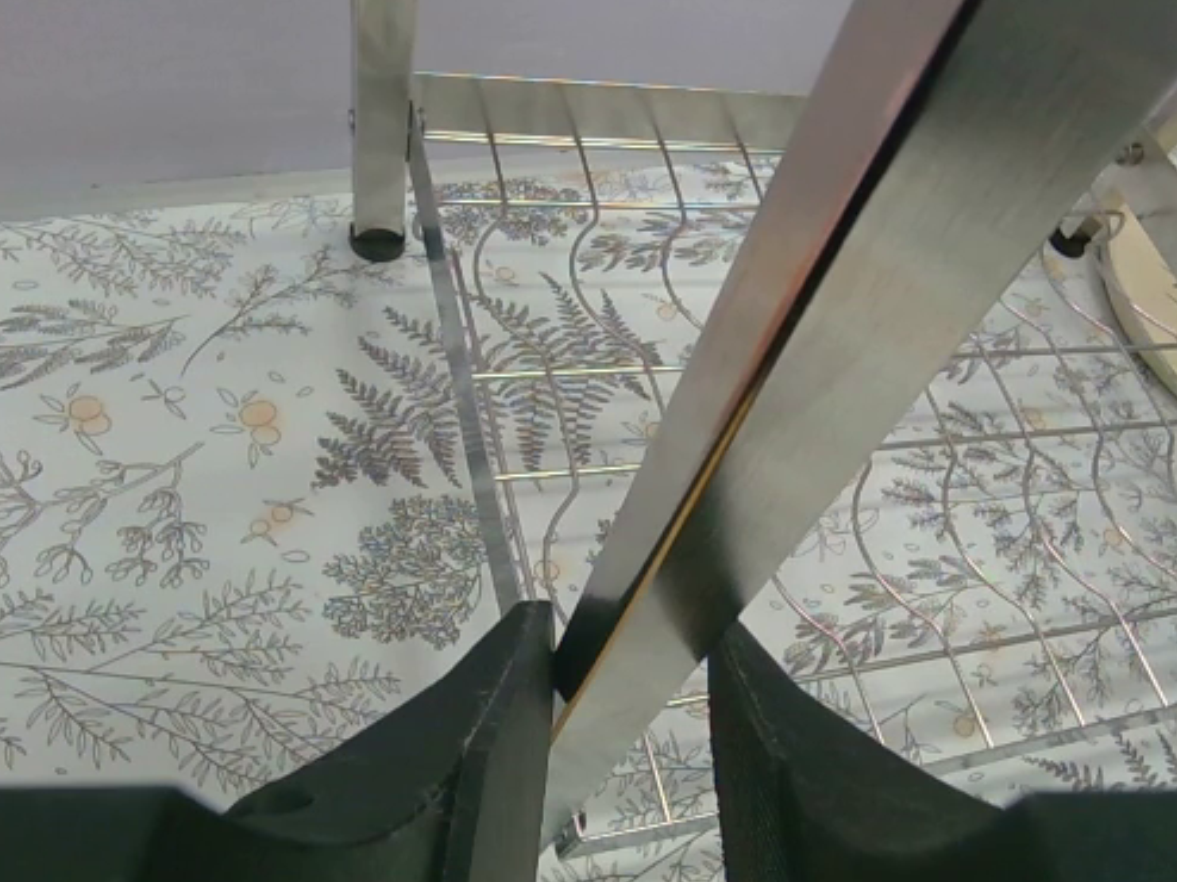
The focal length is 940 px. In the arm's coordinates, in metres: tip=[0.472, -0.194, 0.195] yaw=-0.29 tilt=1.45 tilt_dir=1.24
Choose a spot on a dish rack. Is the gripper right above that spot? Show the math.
Dish rack: at (1068, 568)
Going straight down, the gripper lands at: (482, 863)
Error right in the image ~ 0.245 m
Error up in the image ~ 0.137 m
Image right, in the arm's axes = (cos(yaw), sin(yaw)) = (cos(-0.29), sin(-0.29)) = (0.958, -0.286)
Image up, in the arm's axes = (-sin(yaw), cos(yaw)) = (0.286, 0.958)
Move = error right * image right + error up * image up = 0.245 * (0.958, -0.286) + 0.137 * (0.286, 0.958) = (0.274, 0.061) m
Goal = tip + move = (0.472, -0.194) + (0.274, 0.061) = (0.746, -0.133) m
Distance to move = sqrt(0.274**2 + 0.061**2) = 0.281 m
Lined up (within 0.02 m)? 0.281 >= 0.02, so no
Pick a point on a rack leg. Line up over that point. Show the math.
Rack leg: at (375, 103)
Going straight down, the gripper lands at: (482, 863)
Error right in the image ~ -0.071 m
Error up in the image ~ 0.238 m
Image right, in the arm's axes = (cos(yaw), sin(yaw)) = (cos(-0.29), sin(-0.29)) = (0.958, -0.286)
Image up, in the arm's axes = (-sin(yaw), cos(yaw)) = (0.286, 0.958)
Move = error right * image right + error up * image up = -0.071 * (0.958, -0.286) + 0.238 * (0.286, 0.958) = (0.000, 0.248) m
Goal = tip + move = (0.472, -0.194) + (0.000, 0.248) = (0.472, 0.054) m
Distance to move = sqrt(0.000**2 + 0.248**2) = 0.248 m
Lined up before the move (within 0.02 m)? 0.248 >= 0.02, so no
